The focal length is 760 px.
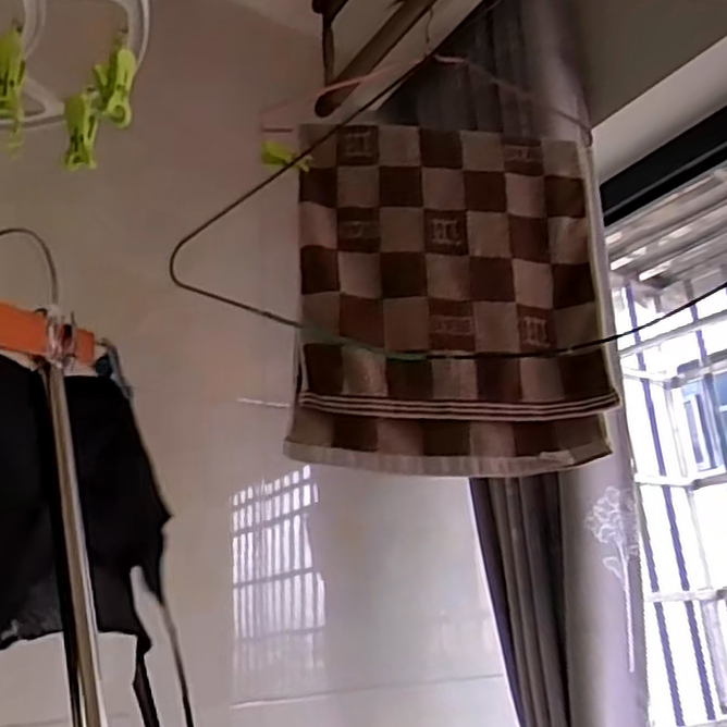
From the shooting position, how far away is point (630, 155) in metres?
1.339

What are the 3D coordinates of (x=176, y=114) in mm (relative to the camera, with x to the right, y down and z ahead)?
(-262, -349, 1064)

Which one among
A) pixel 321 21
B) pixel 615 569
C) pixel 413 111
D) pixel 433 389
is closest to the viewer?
pixel 433 389

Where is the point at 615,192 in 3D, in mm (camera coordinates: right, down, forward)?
(469, -319, 1410)

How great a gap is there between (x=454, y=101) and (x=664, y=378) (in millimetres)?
1071

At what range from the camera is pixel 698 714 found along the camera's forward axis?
158.4cm

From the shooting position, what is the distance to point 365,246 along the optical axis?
80.8cm

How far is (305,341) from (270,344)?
0.354 m

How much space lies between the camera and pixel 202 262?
43.08 inches

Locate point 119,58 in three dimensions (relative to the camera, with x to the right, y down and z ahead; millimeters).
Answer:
(-176, -219, 545)

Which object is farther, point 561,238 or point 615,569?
point 615,569

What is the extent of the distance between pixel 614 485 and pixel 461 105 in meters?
0.645

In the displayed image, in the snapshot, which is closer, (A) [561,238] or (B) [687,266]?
(A) [561,238]

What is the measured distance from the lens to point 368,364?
0.755 metres

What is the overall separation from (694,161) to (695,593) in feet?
3.140

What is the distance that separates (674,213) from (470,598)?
44.06 inches

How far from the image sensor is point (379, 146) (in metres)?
0.838

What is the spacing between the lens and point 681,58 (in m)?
1.098

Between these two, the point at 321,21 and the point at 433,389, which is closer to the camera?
the point at 433,389

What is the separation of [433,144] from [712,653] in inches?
55.68

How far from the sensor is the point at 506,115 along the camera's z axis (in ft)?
3.800

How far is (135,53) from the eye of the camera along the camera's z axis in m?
0.572

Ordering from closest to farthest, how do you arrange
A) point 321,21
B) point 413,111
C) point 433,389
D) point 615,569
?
1. point 433,389
2. point 615,569
3. point 321,21
4. point 413,111
